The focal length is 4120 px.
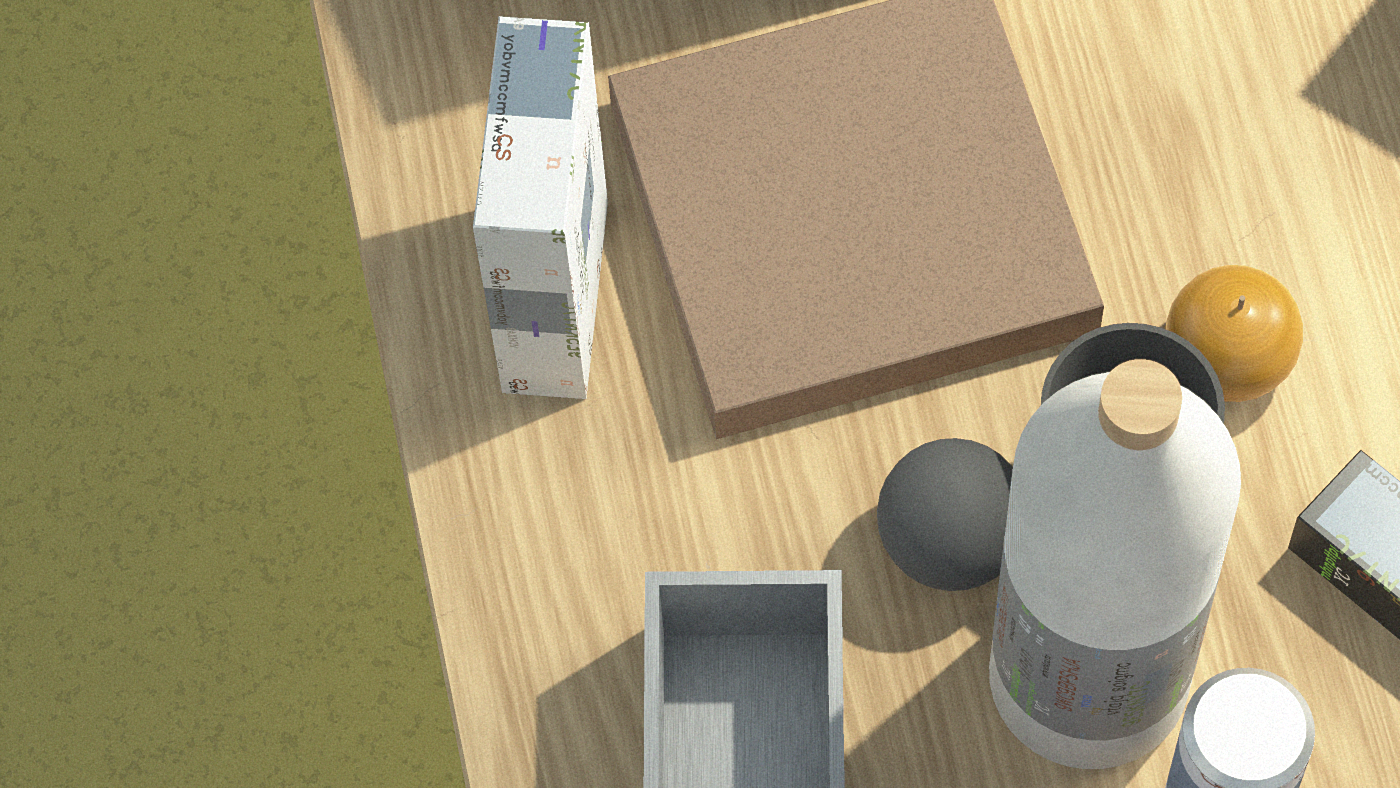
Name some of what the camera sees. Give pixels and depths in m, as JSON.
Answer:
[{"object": "box", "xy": [541, 206], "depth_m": 1.706}, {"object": "ball", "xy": [946, 513], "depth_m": 1.769}]

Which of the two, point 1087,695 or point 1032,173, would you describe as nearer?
point 1087,695

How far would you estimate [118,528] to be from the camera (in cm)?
275.1

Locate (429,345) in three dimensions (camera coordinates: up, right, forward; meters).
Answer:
(0.022, -0.123, 1.876)

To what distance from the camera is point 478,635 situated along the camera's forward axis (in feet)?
5.973

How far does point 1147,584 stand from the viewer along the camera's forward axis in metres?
1.579

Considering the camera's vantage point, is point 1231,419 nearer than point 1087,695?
No

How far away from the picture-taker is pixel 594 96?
179.3 cm

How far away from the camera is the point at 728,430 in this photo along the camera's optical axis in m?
1.848

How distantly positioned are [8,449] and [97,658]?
0.165m

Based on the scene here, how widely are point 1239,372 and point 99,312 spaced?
119.3cm

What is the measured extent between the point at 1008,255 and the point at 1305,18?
0.201 metres

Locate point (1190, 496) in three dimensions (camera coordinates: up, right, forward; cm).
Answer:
(-3.9, 18.6, 155.9)

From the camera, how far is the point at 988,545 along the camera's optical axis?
1.774 m

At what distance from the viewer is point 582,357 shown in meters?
1.827

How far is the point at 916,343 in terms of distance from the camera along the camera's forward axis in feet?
6.023

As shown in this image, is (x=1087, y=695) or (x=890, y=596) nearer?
(x=1087, y=695)

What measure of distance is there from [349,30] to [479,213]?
26.5cm
